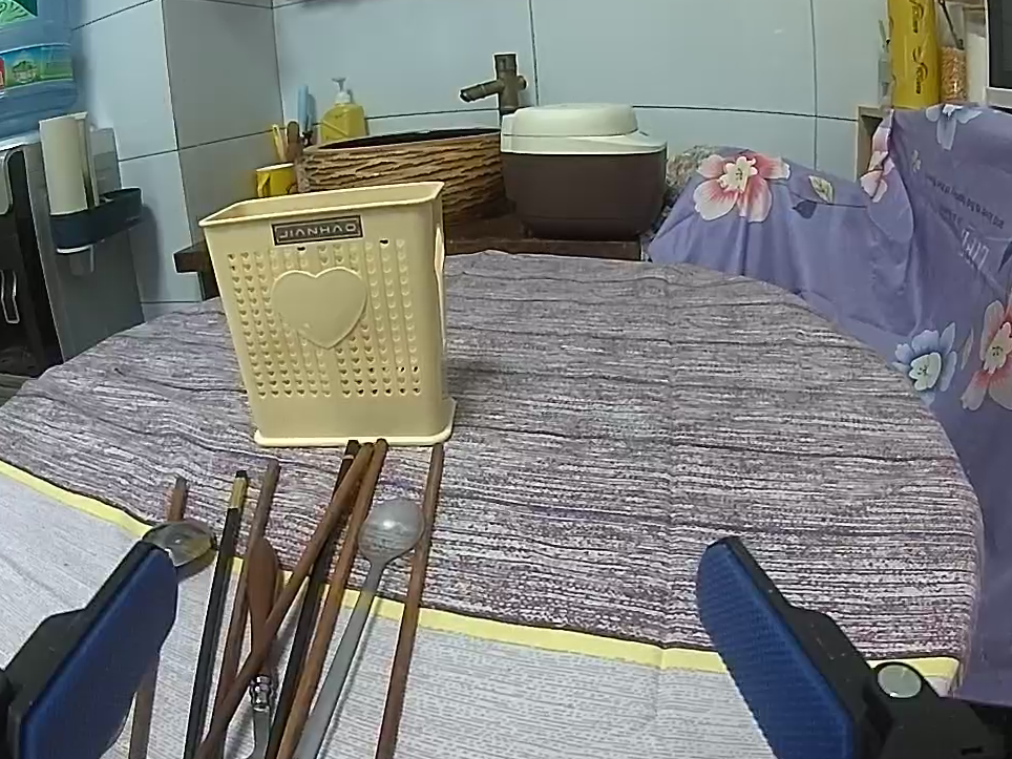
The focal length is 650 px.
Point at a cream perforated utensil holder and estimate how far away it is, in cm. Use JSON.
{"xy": [330, 282], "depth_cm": 36.8}
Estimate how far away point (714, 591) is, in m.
0.100
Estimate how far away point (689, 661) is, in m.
0.224
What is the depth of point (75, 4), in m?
1.003
